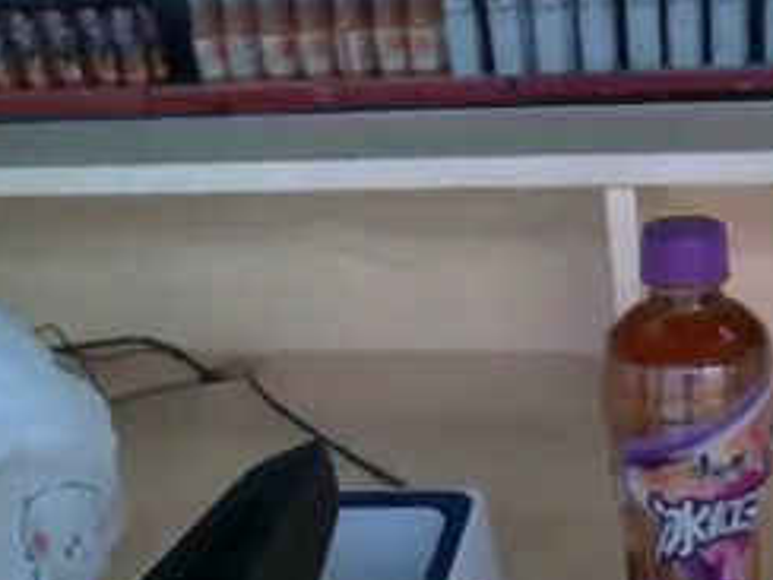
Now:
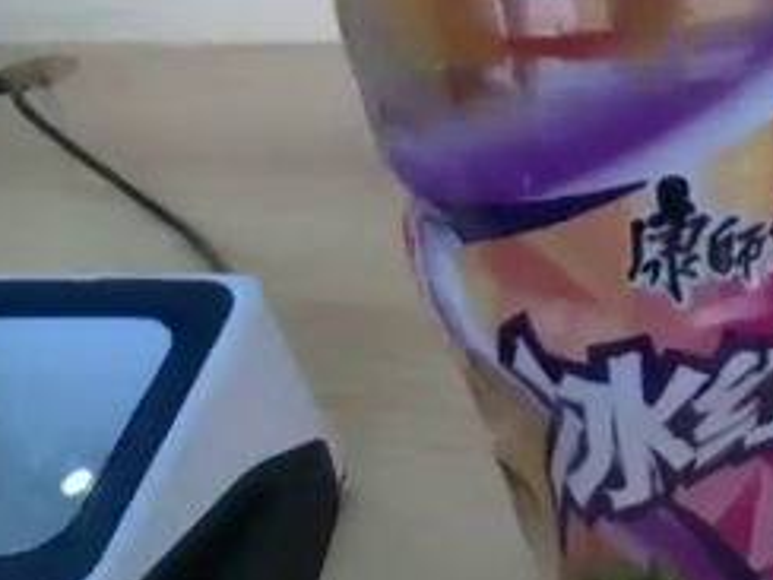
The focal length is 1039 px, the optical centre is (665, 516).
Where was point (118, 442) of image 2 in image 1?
[431, 560]
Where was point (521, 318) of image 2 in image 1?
[657, 491]
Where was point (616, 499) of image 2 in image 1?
[680, 552]
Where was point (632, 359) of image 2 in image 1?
[689, 502]
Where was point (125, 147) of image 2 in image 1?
[320, 417]
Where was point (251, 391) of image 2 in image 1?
[477, 542]
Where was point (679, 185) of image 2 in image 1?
[705, 455]
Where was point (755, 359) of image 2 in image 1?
[725, 503]
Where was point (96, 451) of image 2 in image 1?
[419, 565]
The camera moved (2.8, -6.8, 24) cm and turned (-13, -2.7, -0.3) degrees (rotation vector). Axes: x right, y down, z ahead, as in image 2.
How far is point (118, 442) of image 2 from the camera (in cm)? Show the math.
Same point in image 1: (431, 560)
Lens distortion: small
Corrected for the turn = (431, 560) rotated by (13, 2.7, 0.3) degrees = (479, 322)
Disparity in x = 479 − 118 = 361 px
Pixels from centre = 479 − 665 = -186 px
Depth = (focal length × move right − pixels from centre × move ahead) ÷ disparity = (1039 × 2.8 − (-186) × 24) ÷ 361 = (2909.2 − (-4464)) ÷ 361 = 7373.2 ÷ 361 = 20.4 cm
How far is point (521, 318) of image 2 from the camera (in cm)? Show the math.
Same point in image 1: (657, 491)
Lens distortion: small
Corrected for the turn = (657, 491) rotated by (13, 2.7, 0.3) degrees = (707, 250)
Disparity in x = 707 − 521 = 186 px
Pixels from centre = 707 − 665 = 42 px
Depth = (focal length × move right − pixels from centre × move ahead) ÷ disparity = (1039 × 2.8 − 42 × 24) ÷ 186 = (2909.2 − 1008) ÷ 186 = 1901.2 ÷ 186 = 10.2 cm
